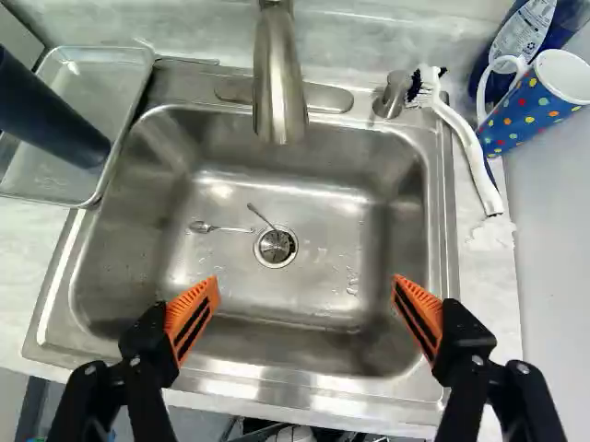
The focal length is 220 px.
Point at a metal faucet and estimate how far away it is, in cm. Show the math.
Location: (279, 78)
Endpoints: (253, 72), (300, 72)
Size in pixels = 300 - 253 = 47 px
Physical size ~ 4.0 cm
Depth = focal length * physical size / size in pixels = 220 * 4.0 / 47 = 18.7 cm
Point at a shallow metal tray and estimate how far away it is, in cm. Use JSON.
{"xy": [100, 80], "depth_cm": 42.1}
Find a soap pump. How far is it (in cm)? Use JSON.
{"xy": [394, 94], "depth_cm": 36.0}
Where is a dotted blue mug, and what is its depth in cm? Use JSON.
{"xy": [535, 101], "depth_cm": 26.5}
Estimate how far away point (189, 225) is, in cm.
55.5
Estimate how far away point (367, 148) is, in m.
0.442
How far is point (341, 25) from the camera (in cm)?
35.8
